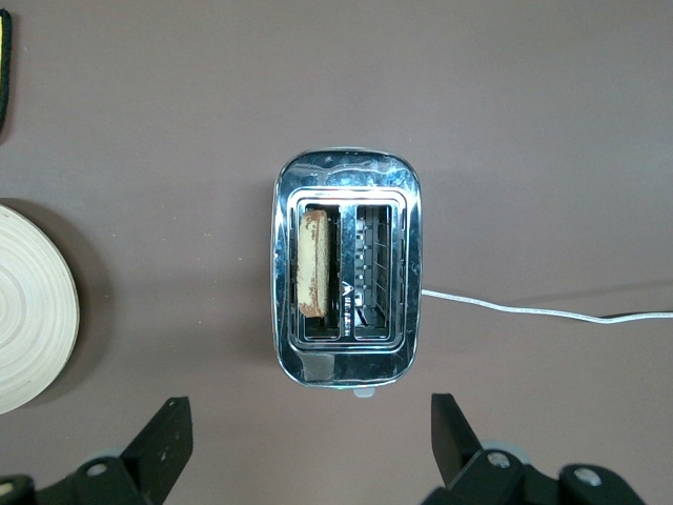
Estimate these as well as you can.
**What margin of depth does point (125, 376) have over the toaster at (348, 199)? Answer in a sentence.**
The distance from the camera to point (125, 376) minus the distance to the toaster at (348, 199) comes out to 18.3 cm.

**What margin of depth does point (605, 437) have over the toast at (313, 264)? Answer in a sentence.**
The distance from the camera to point (605, 437) minus the distance to the toast at (313, 264) comes out to 23.6 cm.

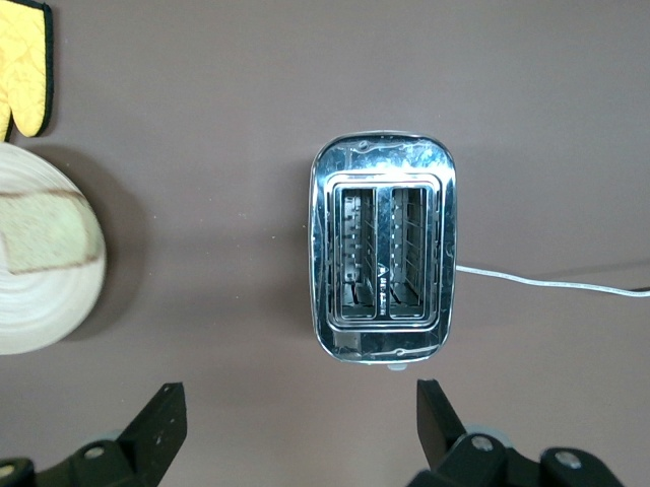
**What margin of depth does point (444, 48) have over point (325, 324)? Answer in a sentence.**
The distance from the camera to point (444, 48) minus the distance to point (325, 324) comes out to 12.3 cm.

